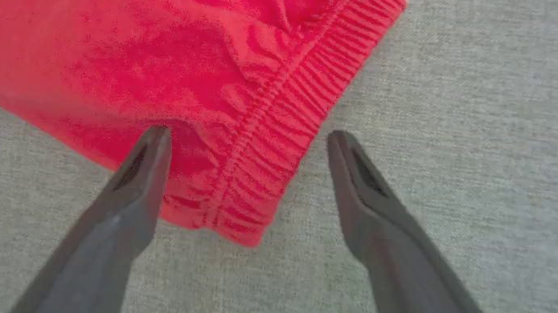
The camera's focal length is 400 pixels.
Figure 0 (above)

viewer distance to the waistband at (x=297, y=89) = 117 millimeters
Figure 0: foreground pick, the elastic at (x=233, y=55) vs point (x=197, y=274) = The elastic at (x=233, y=55)
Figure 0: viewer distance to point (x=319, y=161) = 139 millimeters
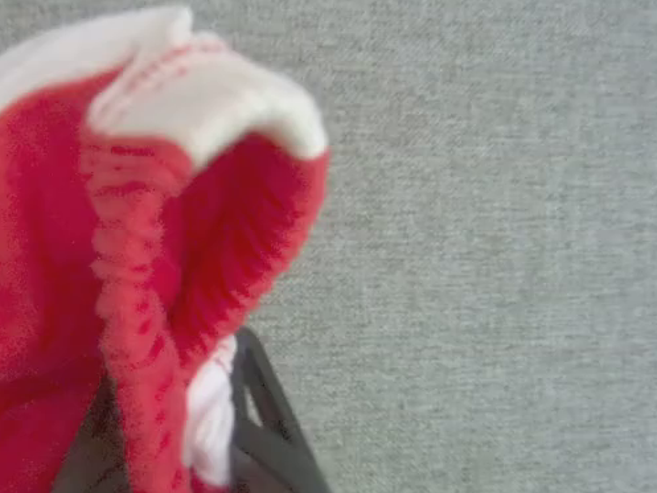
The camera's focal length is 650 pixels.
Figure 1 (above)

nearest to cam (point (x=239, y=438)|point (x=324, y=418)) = Point (x=239, y=438)
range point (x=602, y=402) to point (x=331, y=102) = 85 millimeters
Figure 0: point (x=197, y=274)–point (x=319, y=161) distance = 59 millimeters
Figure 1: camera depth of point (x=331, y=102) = 126 millimeters
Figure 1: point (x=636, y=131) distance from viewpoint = 153 millimeters
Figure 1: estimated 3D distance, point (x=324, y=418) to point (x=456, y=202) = 49 millimeters
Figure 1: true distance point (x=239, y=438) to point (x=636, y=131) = 114 millimeters
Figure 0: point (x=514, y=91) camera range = 133 millimeters
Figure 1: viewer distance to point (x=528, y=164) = 142 millimeters
